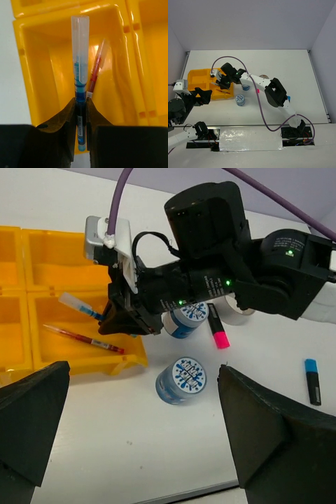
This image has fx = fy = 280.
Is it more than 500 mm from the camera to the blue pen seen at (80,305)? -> no
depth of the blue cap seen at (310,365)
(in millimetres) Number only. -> 641
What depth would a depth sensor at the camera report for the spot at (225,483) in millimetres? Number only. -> 458
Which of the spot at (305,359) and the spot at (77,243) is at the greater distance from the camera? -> spot at (305,359)
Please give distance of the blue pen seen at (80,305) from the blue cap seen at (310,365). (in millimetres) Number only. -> 535
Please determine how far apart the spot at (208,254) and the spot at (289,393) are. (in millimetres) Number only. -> 433
